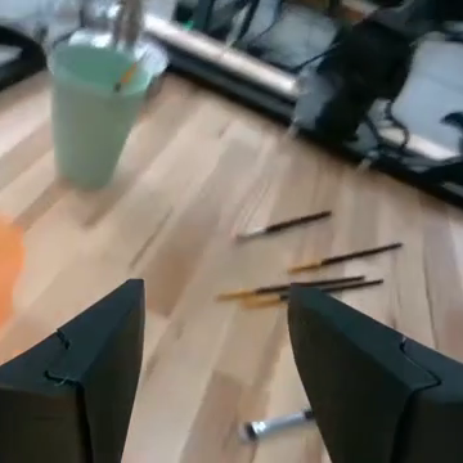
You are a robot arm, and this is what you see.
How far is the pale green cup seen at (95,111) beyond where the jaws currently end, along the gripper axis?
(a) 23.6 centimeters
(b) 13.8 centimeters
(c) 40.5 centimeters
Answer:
a
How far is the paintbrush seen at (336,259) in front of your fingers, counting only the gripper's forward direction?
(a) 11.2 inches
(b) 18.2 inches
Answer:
a
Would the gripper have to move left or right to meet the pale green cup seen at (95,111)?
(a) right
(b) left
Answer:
b
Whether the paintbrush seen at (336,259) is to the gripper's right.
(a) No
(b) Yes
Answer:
b
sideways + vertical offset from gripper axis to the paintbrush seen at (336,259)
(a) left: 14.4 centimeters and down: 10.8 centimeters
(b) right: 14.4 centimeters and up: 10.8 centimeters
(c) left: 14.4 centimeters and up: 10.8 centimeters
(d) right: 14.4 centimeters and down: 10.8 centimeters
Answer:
d
